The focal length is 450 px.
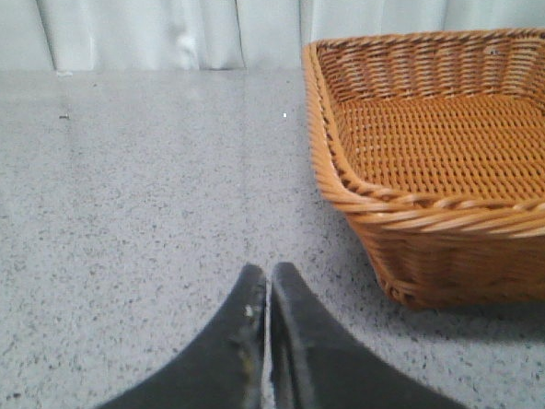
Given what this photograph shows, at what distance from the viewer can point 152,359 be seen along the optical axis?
0.191m

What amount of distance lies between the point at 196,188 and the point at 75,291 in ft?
0.386

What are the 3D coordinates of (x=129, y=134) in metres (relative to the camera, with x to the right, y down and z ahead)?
(-0.134, -0.065, 0.422)

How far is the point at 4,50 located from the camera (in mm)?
644

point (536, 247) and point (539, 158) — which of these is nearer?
point (536, 247)

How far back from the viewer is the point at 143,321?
0.209m

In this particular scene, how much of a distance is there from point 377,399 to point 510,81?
0.458 m

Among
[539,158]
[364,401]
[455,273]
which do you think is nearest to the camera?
[364,401]

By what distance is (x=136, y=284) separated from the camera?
233 mm

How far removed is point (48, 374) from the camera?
18.6 cm

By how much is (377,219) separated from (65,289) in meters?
0.163

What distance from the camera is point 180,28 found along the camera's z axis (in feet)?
1.997

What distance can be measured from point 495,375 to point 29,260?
0.236 meters

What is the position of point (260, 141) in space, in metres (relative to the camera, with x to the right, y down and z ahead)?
(-0.010, -0.056, 0.397)

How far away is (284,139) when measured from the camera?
40.0cm

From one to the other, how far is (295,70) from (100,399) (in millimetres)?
517

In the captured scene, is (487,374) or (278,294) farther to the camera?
(487,374)

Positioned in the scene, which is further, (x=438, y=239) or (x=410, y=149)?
(x=410, y=149)

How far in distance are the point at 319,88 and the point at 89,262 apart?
0.177 meters

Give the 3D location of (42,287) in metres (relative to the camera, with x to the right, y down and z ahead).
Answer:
(-0.117, 0.042, 0.233)

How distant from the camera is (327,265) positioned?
24.1cm

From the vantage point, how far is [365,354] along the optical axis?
0.235 feet

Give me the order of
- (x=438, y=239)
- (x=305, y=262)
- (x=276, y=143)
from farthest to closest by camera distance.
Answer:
(x=276, y=143), (x=305, y=262), (x=438, y=239)
